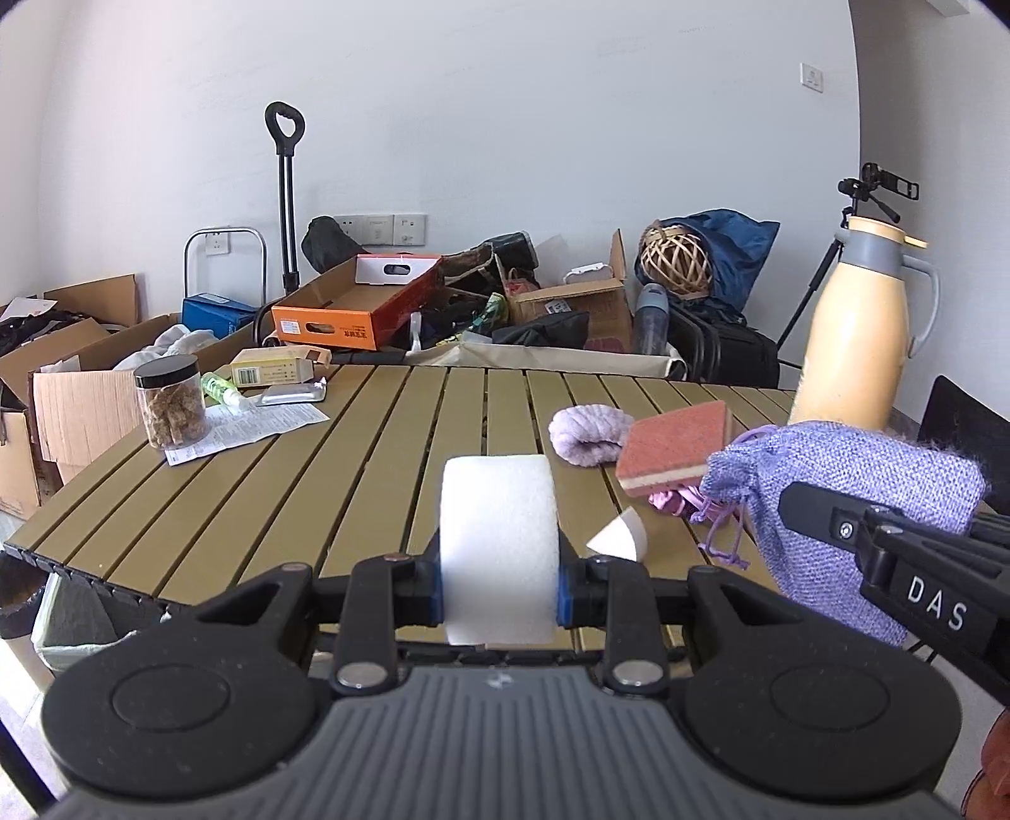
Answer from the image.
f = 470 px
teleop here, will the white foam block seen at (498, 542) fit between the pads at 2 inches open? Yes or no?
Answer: yes
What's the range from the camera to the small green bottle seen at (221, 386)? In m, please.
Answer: 0.580 meters
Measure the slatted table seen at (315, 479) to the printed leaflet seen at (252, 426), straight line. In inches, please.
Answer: 6.5 inches
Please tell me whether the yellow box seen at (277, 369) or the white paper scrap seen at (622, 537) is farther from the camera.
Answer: the yellow box
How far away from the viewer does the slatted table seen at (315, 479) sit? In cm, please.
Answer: 43.3 centimeters
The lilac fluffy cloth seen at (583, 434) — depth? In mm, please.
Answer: 462 millimeters
